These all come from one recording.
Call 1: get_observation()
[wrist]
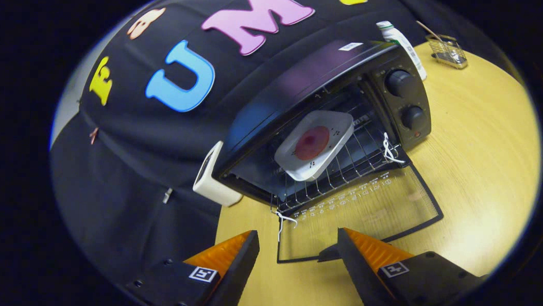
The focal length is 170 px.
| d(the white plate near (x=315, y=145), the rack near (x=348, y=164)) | 0.072 m |
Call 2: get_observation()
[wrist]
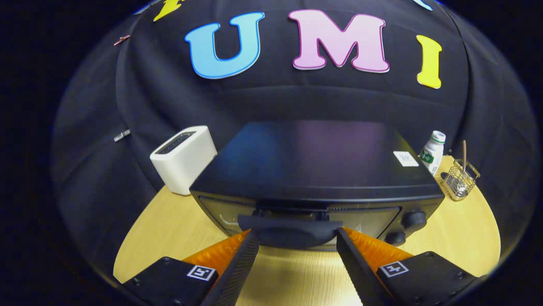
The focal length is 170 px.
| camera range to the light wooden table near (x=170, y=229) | 0.337 m |
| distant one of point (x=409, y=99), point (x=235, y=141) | point (x=409, y=99) |
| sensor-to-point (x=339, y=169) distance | 0.182 m |
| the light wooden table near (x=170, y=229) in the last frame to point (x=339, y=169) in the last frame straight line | 0.430 m |
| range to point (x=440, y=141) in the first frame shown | 0.177 m |
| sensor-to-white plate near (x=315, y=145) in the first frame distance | 0.300 m |
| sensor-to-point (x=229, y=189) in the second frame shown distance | 0.179 m |
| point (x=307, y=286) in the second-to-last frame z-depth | 0.194 m |
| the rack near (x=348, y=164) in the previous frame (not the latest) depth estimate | 0.263 m |
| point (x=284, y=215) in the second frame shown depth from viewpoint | 0.166 m |
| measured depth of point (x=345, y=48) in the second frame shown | 0.478 m |
